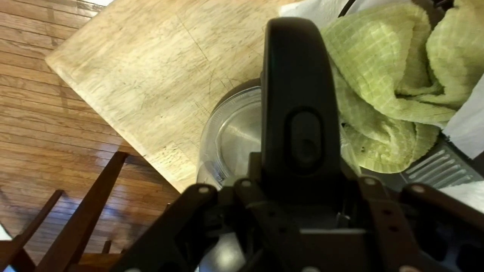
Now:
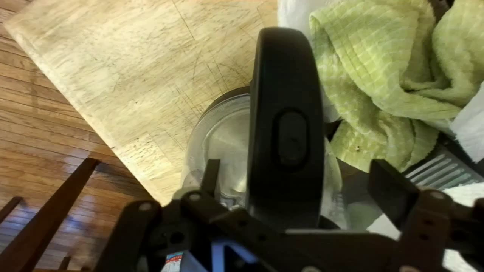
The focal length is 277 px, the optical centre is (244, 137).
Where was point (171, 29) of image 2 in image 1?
[186, 53]
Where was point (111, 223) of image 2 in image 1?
[144, 210]
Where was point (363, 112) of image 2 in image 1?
[365, 115]
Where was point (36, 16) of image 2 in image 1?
[72, 52]
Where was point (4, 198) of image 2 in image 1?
[48, 191]
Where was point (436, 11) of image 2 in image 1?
[432, 17]
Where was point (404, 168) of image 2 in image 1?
[407, 165]
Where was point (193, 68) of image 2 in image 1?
[208, 85]
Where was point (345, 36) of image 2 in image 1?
[344, 51]
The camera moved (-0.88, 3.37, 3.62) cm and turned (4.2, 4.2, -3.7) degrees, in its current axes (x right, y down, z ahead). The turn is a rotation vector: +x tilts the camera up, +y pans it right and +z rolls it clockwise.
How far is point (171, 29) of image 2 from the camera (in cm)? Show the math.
Match in image 1: (186, 53)
Lens distortion: small
With the camera's turn undone = (186, 53) rotated by (-4.2, -4.2, 3.7) degrees = (171, 69)
Parallax in y = 69 - 29 = 40 px
Pixels from centre = 69 - 137 = -68 px
Depth = (focal length * move down - pixels from centre * move ahead) / parallax = (277 * 3.37 - (-68) * 3.62) / 40 = (933.49 - (-246.16)) / 40 = 1179.65 / 40 = 29.5 cm
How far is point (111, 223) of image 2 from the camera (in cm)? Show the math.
Match in image 1: (144, 210)
Lens distortion: small
With the camera's turn undone = (144, 210) rotated by (-4.2, -4.2, 3.7) degrees = (112, 227)
Parallax in y = 227 - 223 = 4 px, too small to triangulate
Estimated depth ≈ 166.6 cm
